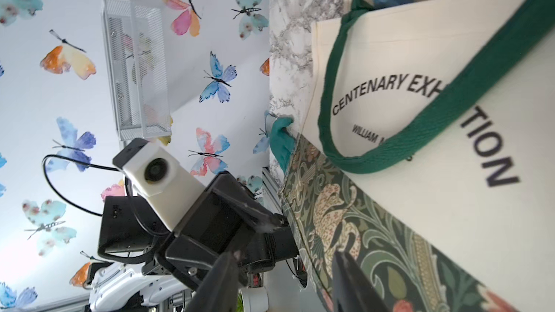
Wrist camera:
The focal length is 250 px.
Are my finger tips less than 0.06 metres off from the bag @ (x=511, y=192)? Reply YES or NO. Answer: NO
